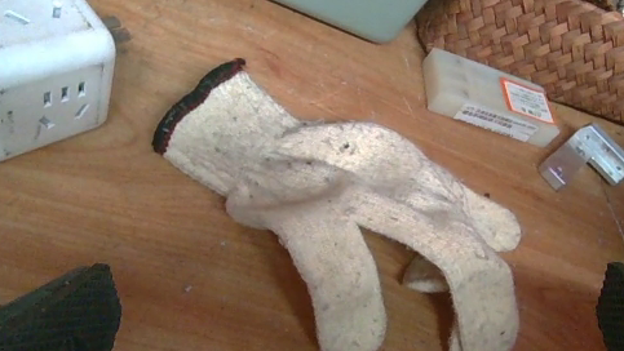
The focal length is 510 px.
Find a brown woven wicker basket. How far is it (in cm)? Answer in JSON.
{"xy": [601, 63], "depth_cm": 36.7}
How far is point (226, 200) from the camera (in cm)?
22.9
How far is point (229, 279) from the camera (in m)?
0.208
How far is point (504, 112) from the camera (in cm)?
33.8
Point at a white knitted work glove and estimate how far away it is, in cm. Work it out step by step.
Position in the image: (306, 182)
Edges: (171, 109), (510, 348)
Span in the image = √((510 - 171)² + (348 - 109)²) = 415 px
Actual span ≈ 18.7 cm
Depth = focal length × actual span / span in the image = 510 × 18.7 / 415 = 23.0 cm
